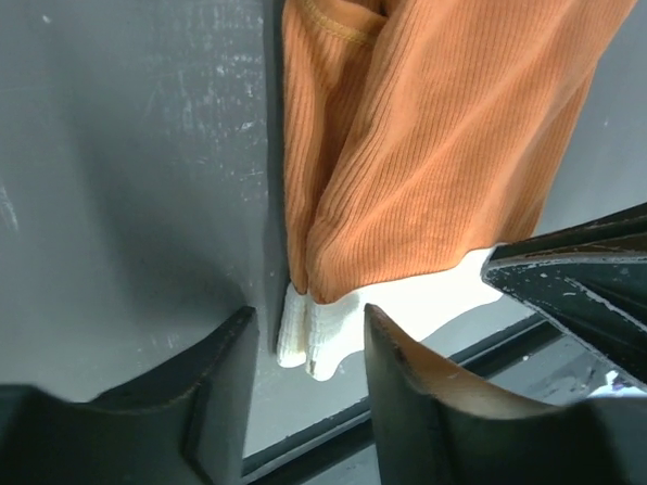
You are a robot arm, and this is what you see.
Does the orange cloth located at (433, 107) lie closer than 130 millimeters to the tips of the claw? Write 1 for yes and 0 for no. 1
